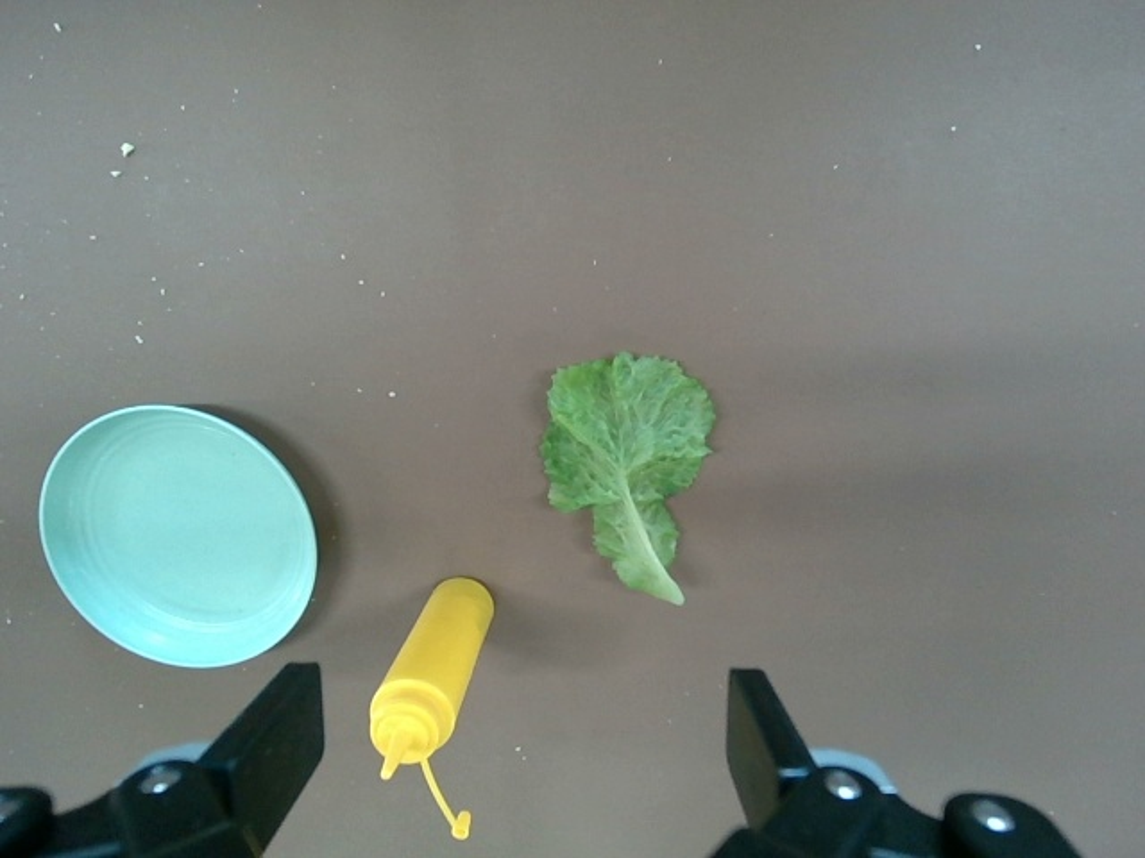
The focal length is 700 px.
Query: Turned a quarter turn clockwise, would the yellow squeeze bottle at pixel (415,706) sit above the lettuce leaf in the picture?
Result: yes
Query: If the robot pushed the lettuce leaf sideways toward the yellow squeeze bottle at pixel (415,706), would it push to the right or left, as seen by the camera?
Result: left
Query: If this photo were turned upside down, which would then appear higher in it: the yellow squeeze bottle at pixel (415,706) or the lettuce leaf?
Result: the yellow squeeze bottle
